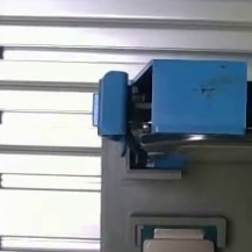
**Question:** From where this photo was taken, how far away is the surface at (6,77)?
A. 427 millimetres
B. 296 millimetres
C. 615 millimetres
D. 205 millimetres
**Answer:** B.

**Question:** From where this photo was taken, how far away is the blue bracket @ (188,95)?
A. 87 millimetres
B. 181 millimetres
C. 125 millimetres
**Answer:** C.

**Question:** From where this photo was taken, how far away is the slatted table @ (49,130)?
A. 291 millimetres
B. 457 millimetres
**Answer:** A.

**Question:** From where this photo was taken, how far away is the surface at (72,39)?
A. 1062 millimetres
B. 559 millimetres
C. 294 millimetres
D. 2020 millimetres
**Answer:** C.

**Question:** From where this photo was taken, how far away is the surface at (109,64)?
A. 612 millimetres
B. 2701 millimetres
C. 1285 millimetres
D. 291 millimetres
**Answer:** D.

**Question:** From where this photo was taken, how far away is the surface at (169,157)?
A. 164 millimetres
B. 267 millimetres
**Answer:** B.

